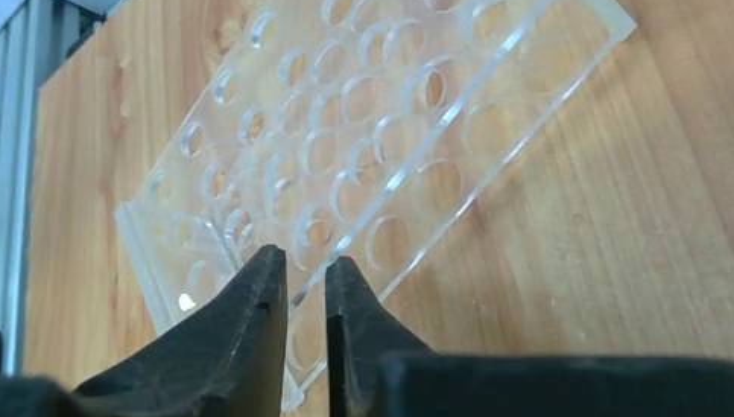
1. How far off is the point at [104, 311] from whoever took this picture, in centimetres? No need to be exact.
26 centimetres
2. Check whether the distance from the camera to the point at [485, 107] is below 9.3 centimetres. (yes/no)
no
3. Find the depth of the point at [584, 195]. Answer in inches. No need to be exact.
6 inches
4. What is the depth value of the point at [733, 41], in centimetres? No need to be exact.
13 centimetres
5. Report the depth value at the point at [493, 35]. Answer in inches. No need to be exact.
6 inches
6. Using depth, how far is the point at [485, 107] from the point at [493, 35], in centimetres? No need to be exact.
2 centimetres
